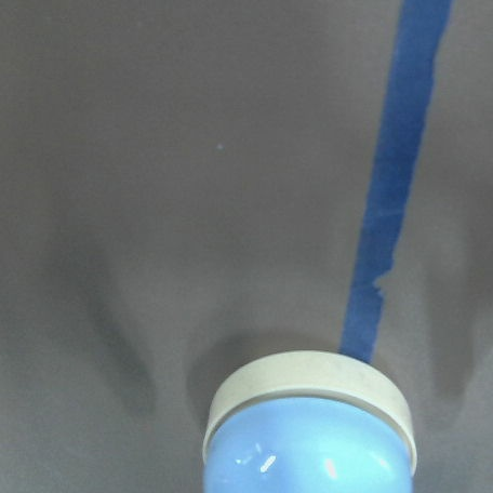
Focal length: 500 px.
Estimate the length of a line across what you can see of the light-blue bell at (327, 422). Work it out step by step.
True size ≈ 5.7 cm
Endpoints: (209, 422), (411, 422)
Size in pixels = 411 − 209 = 202 px
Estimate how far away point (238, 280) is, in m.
0.136
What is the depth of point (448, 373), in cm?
14.9
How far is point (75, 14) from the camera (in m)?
0.104
